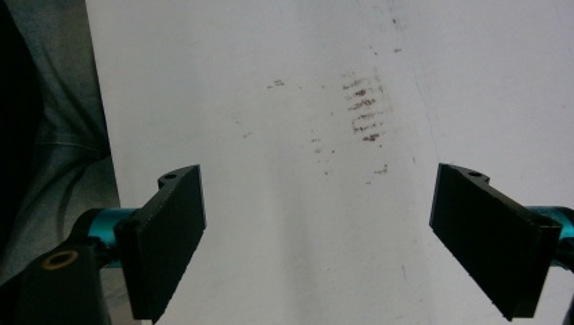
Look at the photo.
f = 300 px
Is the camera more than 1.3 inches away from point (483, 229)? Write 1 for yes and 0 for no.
1

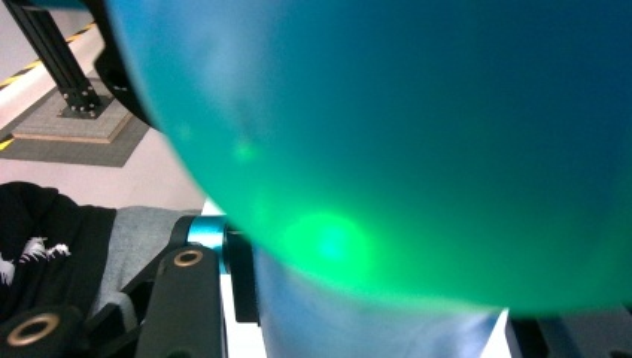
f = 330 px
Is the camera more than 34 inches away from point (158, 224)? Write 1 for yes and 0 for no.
0

